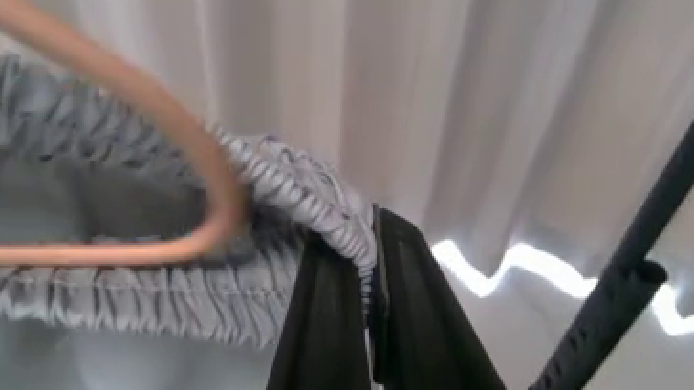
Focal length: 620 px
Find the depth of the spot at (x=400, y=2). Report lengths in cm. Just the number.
104.2
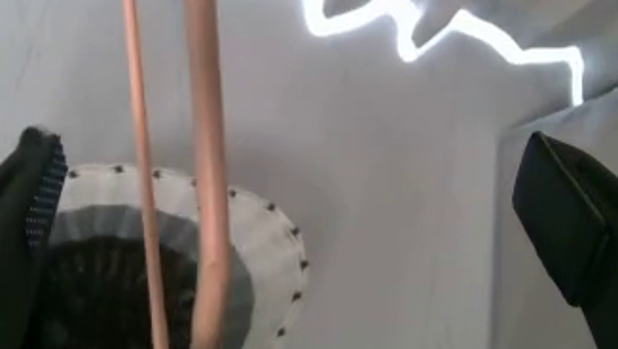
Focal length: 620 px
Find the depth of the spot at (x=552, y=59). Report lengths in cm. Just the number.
131.1
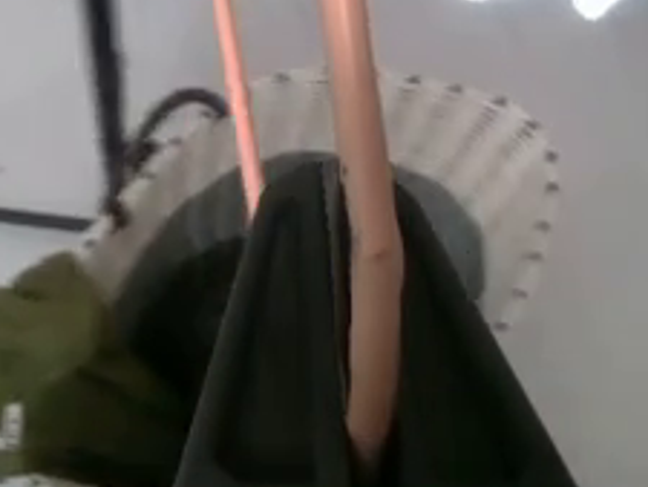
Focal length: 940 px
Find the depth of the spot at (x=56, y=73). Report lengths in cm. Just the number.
130.4
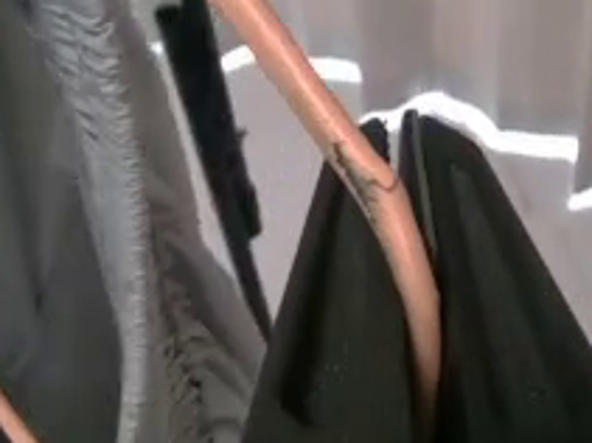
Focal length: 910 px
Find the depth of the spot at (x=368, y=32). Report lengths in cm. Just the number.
150.5
